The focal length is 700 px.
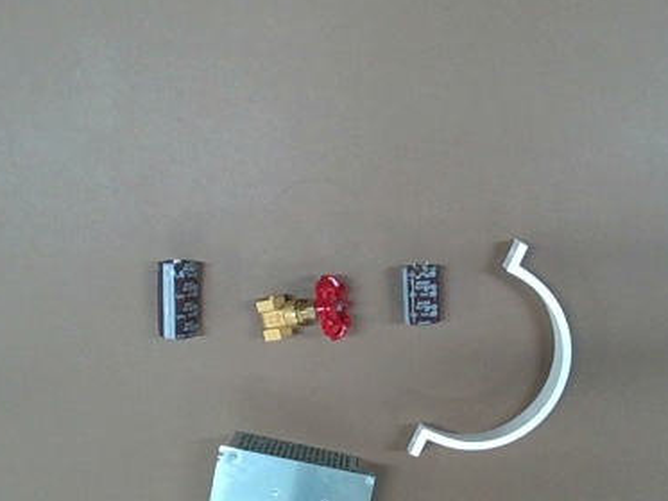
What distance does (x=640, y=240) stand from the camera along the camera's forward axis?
564mm

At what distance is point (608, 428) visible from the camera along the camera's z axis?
0.58m

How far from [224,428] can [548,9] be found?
1.423 ft

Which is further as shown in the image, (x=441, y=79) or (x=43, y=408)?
(x=43, y=408)

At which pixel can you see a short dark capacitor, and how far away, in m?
[423, 292], 0.548 m

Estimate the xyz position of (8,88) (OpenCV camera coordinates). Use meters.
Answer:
(-0.256, -0.126, 0.580)

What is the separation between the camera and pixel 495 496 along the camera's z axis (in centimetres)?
58.7

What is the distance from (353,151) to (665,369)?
32.4cm

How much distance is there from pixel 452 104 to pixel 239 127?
171mm

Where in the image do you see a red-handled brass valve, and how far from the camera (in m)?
[305, 310], 0.558 m

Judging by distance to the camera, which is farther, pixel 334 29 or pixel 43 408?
pixel 43 408

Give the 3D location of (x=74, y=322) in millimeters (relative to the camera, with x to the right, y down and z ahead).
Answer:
(-216, 62, 593)

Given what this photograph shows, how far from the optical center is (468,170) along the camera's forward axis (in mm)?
567

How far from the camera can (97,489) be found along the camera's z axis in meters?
0.60

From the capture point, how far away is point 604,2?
55.2 centimetres

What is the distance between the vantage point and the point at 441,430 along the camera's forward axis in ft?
1.92

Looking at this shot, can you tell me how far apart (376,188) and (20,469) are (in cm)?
39.3

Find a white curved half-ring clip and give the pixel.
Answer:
(565,353)

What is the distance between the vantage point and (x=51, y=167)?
22.96 inches
